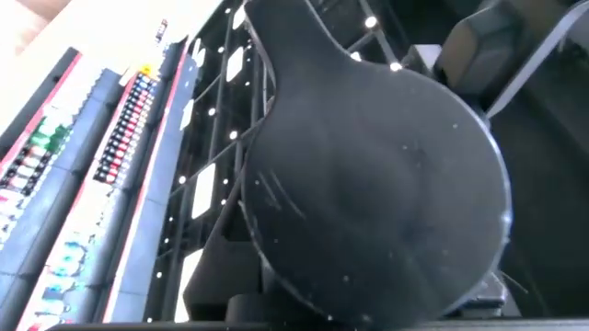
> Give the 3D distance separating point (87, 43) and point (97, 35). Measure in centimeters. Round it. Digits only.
4
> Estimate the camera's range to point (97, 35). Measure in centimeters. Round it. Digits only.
91
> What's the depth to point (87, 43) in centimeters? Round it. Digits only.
91
